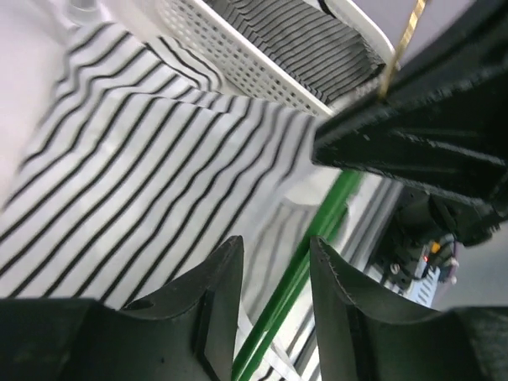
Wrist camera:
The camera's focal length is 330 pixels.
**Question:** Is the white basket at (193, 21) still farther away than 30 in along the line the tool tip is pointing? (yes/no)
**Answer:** no

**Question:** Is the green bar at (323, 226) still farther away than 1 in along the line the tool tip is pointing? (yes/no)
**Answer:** no

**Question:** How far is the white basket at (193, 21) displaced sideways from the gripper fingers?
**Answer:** It's 0.10 m left.

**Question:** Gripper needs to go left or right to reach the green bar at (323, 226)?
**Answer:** Hmm, right.

